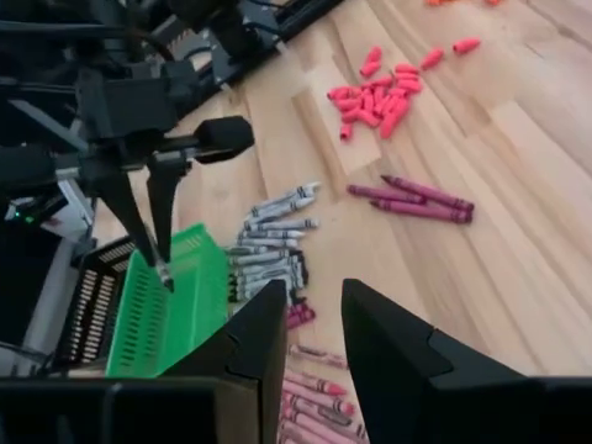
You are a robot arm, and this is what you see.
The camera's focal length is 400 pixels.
Q1. If the picture were rotated 90 degrees to the right, would the maroon crayon at (407, 185) sit below or above the grey crayon at (262, 242)?
[A] above
[B] below
A1. B

Q2. If only the left half of the picture were blacked out, would the maroon crayon at (407, 185) be mostly blacked out too?
[A] no
[B] yes
A2. A

